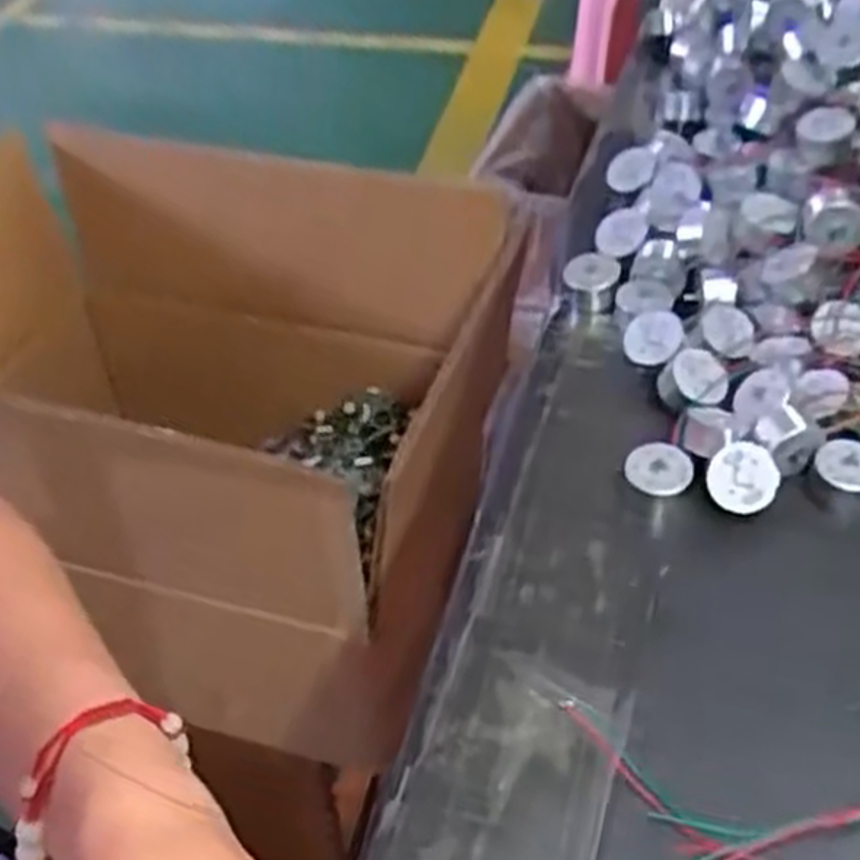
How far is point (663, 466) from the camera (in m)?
0.388
